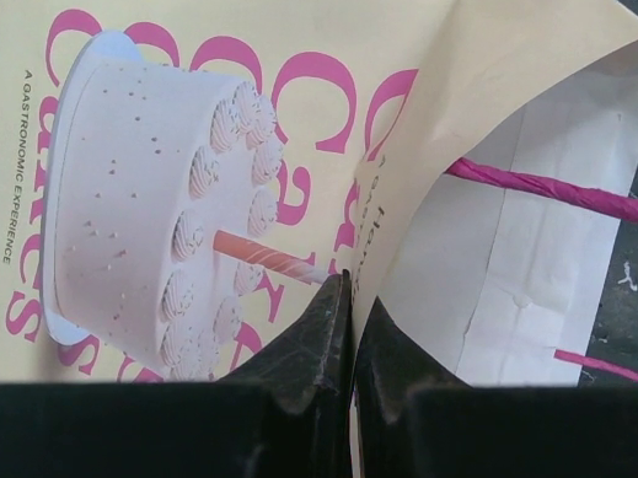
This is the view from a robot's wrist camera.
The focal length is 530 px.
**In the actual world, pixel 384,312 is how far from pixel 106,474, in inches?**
About 3.3 in.

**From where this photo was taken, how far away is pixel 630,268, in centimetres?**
About 26.5 cm.

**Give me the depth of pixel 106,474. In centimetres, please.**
About 3.2 cm.

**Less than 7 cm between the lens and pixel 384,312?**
No.

